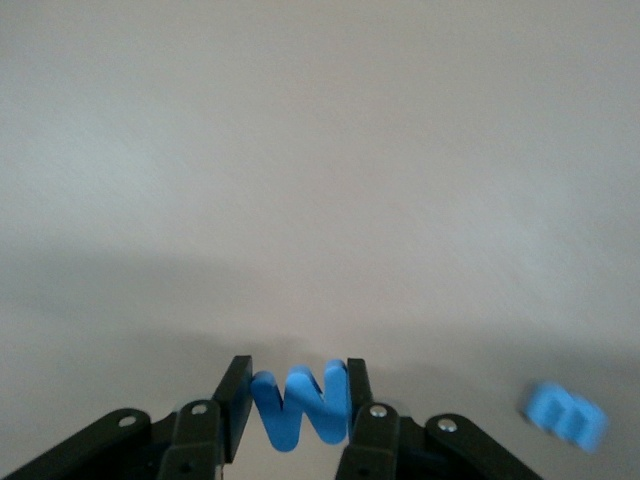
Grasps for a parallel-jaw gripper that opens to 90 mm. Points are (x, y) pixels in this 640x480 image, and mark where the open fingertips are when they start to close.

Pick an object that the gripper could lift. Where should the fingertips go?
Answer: [[532, 462], [592, 361]]

